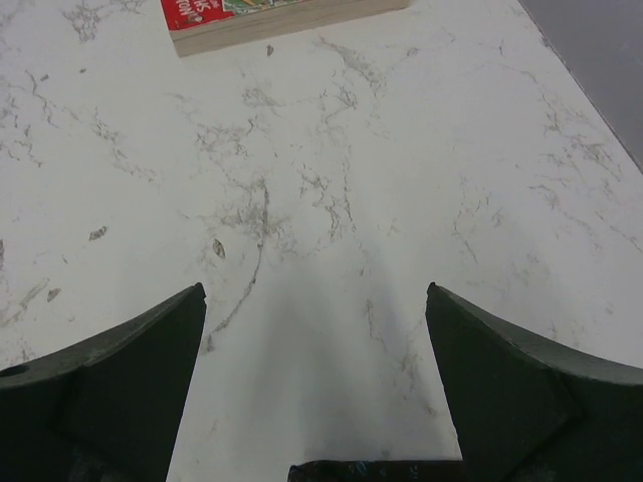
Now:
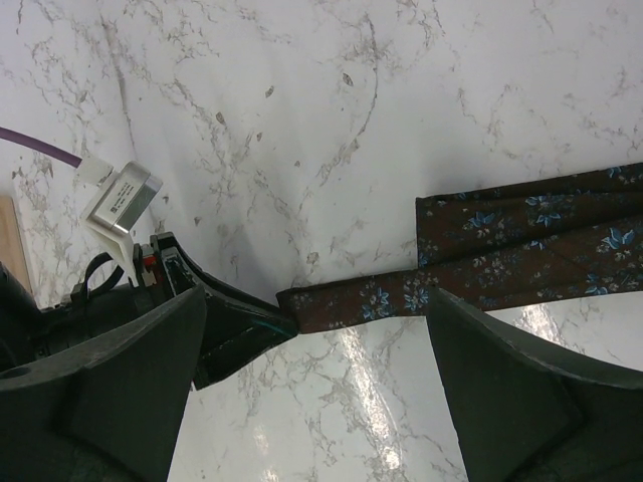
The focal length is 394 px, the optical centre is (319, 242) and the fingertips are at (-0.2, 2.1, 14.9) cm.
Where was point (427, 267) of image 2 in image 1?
out of view
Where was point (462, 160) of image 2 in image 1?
[364, 405]
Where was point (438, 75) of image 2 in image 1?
[342, 276]
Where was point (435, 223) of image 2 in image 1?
out of view
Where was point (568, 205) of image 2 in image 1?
out of view
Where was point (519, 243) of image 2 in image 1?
out of view
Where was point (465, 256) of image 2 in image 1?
out of view
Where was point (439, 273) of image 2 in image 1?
out of view
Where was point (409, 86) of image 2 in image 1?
[302, 281]
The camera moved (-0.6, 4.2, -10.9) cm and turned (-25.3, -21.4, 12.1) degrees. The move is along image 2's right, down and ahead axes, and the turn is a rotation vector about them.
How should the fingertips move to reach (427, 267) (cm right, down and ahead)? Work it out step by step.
Match in image 1: out of view, so can't triangulate
Depth ≈ 27.2 cm
Right of the camera = (x − centre x) × depth / focal length = (427 − 319) × 27.2 / 394 = 7.5 cm
Down from the camera = (y − centre y) × depth / focal length = (267 − 242) × 27.2 / 394 = 1.7 cm
From the fingertips = (right, down, depth) − fingertips = (7.5, 1.7, 27.2) − (-0.2, 2.1, 14.9) = (7.7, -0.4, 12.3) cm
Would the fingertips close on that exact spot? no
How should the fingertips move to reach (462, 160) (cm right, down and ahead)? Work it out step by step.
Match in image 1: (364, 405)
Lens distortion: small
Corrected for the turn = (364, 405) rotated by (25.3, 21.4, -12.1) degrees = (537, 200)
Disparity in x = 537 − 462 = 75 px
Pixels from centre = 537 − 319 = 218 px
Depth = (focal length × move right − pixels from centre × move ahead) / disparity = (394 × (-0.6) − 218 × (-10.9)) / 75 = (-236.4 − (-2376.2)) / 75 = 2139.8 / 75 = 28.5 cm
Right of the camera = (x − centre x) × depth / focal length = (462 − 319) × 28.5 / 394 = 10.3 cm
Down from the camera = (y − centre y) × depth / focal length = (160 − 242) × 28.5 / 394 = -5.9 cm
From the fingertips = (right, down, depth) − fingertips = (10.3, -5.9, 28.5) − (-0.2, 2.1, 14.9) = (10.5, -8.0, 13.6) cm
Would the fingertips close on that exact spot? no
